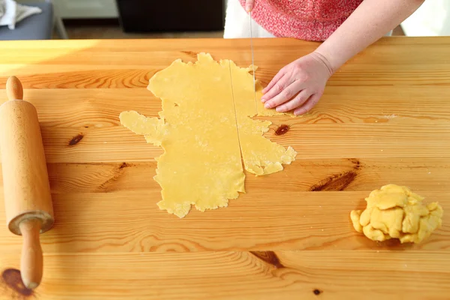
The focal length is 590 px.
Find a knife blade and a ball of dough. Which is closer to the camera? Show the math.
Knife blade: at (253, 58), depth ≈ 132.5 cm
Ball of dough: at (397, 215), depth ≈ 102.4 cm
Compare the depths: 102.4 < 132.5
Answer: ball of dough
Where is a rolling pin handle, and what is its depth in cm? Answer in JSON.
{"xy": [31, 253], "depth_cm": 97.5}
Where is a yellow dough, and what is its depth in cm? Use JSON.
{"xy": [206, 134], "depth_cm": 118.1}
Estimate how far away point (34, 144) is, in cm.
110.2
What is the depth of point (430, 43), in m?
1.355
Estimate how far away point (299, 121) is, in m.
1.224
